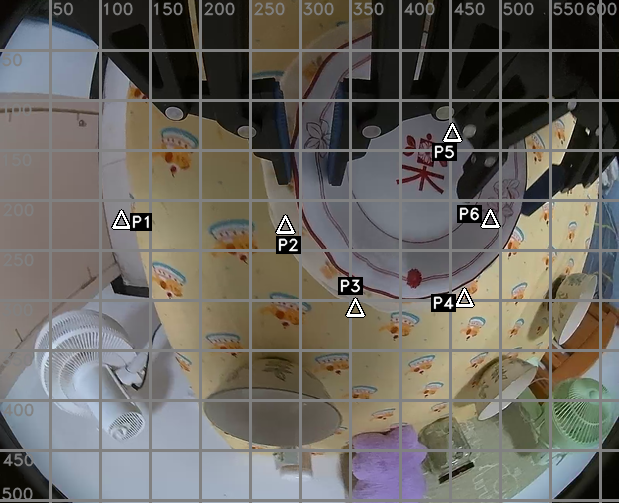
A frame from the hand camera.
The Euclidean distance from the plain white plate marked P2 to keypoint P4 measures 20.8 cm.
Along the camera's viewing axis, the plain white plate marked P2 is 13.2 cm out.
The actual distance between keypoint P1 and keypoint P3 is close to 116.1 cm.
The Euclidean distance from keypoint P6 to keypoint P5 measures 7.1 cm.
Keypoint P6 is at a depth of 14.4 cm.
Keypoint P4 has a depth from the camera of 21.2 cm.
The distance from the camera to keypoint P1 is 87.1 cm.
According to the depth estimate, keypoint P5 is 14.2 cm from the camera.
